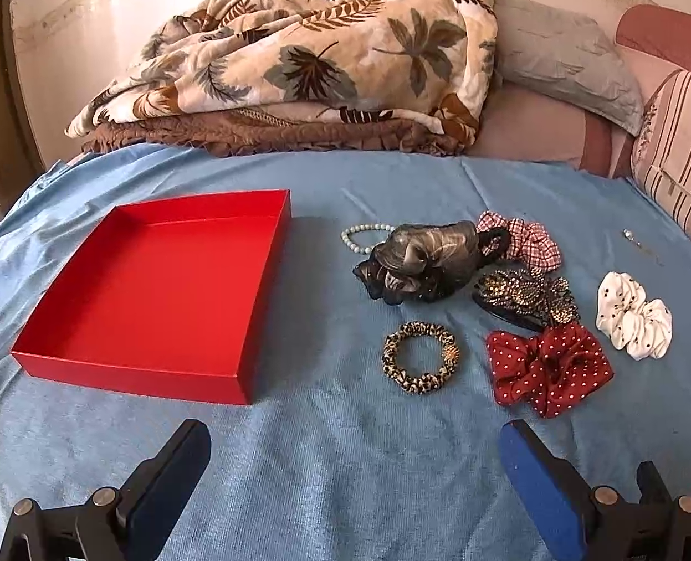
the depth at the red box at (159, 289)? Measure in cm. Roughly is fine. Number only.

29

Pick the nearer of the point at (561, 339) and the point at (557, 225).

point at (561, 339)

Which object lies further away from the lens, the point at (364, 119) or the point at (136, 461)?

point at (364, 119)

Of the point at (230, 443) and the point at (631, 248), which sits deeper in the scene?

point at (631, 248)

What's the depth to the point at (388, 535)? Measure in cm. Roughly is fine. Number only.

14

